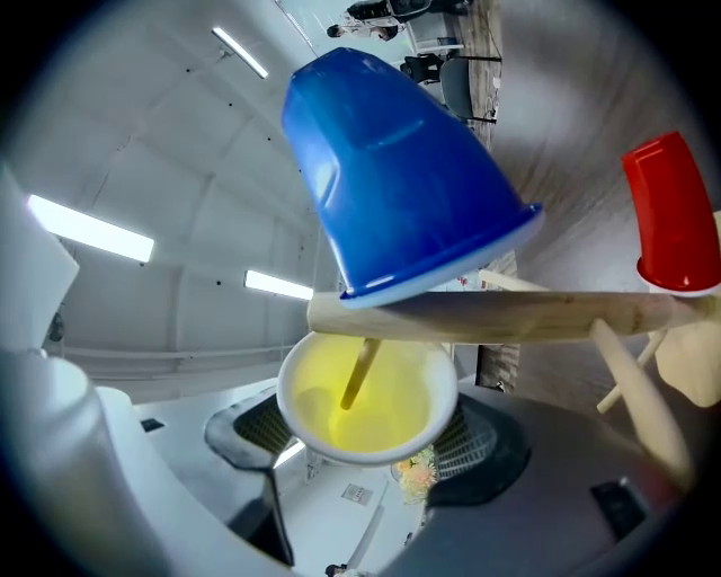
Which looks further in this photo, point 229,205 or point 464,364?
point 464,364

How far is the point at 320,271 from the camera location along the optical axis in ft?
12.56

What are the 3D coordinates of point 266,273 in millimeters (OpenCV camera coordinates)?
(-1617, -396, 2732)

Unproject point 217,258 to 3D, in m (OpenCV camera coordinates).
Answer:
(-1.978, -0.524, 1.950)

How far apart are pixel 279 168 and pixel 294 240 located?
5.095 feet

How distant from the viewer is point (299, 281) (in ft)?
11.28

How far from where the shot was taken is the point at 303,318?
3396mm

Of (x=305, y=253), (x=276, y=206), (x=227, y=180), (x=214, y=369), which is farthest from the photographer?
(x=305, y=253)

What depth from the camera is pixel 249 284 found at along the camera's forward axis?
1614mm

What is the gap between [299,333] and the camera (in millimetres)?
3255

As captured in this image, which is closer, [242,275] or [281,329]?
[242,275]

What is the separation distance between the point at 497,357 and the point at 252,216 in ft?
14.25

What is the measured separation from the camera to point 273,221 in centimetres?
286.4

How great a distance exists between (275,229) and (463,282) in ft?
11.02

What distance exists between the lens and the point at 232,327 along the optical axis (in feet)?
6.81

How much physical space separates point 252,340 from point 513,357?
11.515 ft

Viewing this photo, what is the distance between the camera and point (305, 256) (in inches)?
143.63
